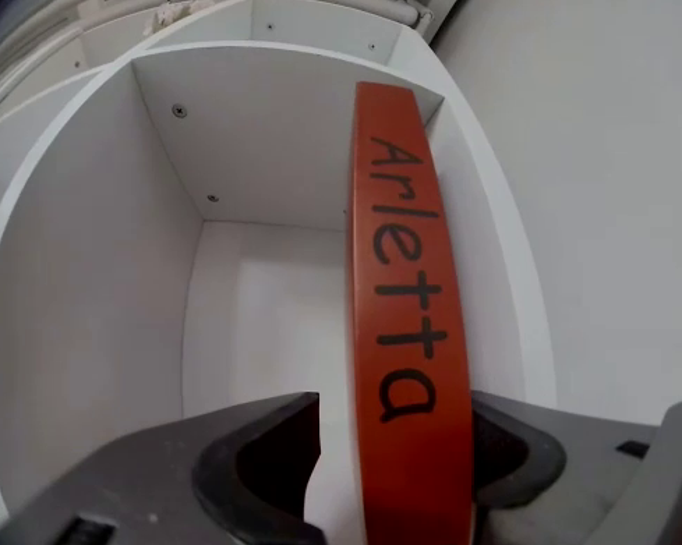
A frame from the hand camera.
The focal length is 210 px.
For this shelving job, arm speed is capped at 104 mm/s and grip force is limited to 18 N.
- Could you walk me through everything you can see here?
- A reddish-orange book with "Arletta" written in black along its spine stands against the right side of a white compartment. The dark jaws of a gripper reach in from the bottom, on either side of the book. The rest of the compartment looks empty, with a few screws in its far panel and a plain pale surface off to the right.
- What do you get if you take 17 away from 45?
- 28
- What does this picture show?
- It shows a gripper reaching around a red book labelled "Arletta" in a white shelf compartment.
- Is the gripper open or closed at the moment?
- Open
- i need the depth for the red book at (407, 332)
- About 2.9 in.
- I'd like the distance from the camera to the point at (308, 325).
- About 11.6 in.
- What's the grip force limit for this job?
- The grip force is limited to 18 N.
